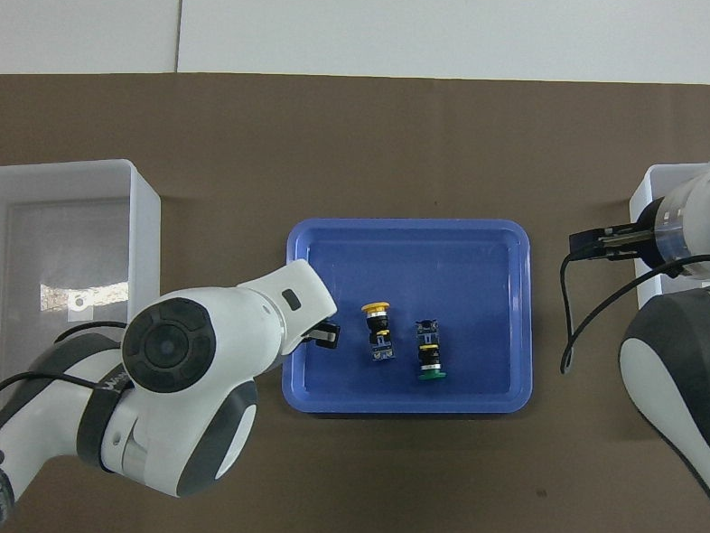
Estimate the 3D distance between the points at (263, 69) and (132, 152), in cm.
22.8
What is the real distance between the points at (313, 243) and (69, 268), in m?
0.353
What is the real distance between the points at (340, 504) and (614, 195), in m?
0.587
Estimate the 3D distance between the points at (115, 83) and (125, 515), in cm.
62.8
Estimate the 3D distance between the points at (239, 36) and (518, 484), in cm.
77.9
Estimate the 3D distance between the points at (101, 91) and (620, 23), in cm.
79.3
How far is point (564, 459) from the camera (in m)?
0.855
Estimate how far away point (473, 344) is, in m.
0.878
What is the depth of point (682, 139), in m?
0.924
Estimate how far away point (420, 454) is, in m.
0.853
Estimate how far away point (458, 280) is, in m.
0.887
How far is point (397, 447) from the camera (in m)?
0.857
